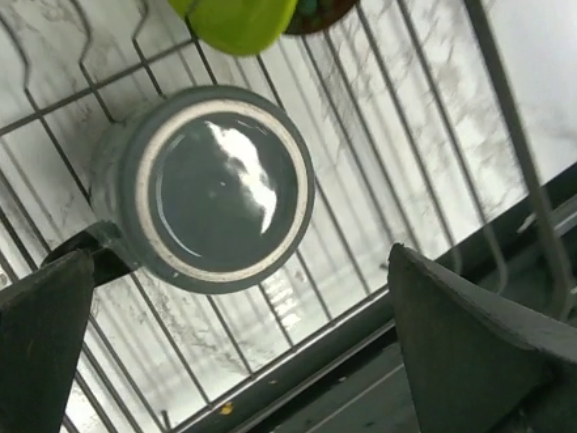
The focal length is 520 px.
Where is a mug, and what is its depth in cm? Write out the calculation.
Pixel: (202, 182)
Opposite edges: (161, 277), (245, 90)
Span in the image = sqrt((245 - 161)^2 + (277 - 90)^2) = 205 px
Actual span ≈ 7.9 cm
Depth = focal length * actual span / span in the image = 520 * 7.9 / 205 = 20.0 cm
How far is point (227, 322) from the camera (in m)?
0.324
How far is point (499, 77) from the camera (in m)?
0.237
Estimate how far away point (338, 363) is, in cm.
35.3
